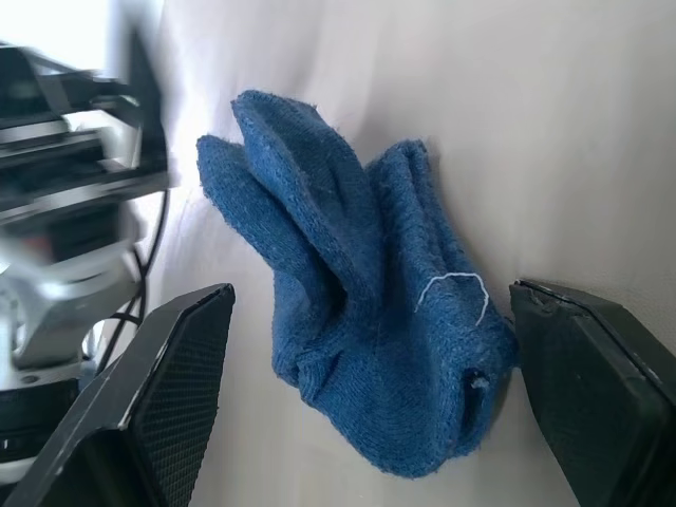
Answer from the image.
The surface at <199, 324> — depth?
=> 7.9 centimeters
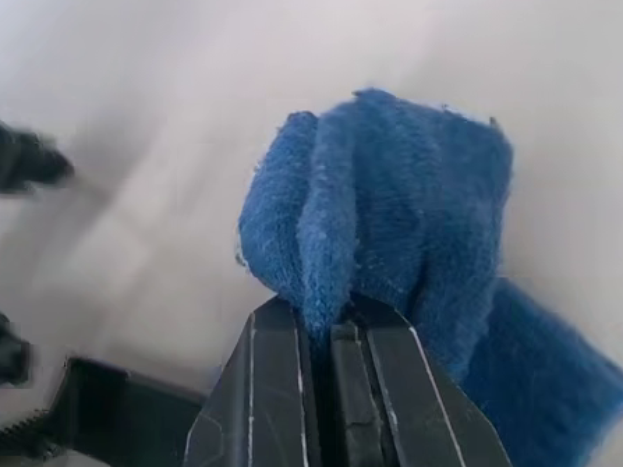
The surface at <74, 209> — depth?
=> 19.1 centimeters
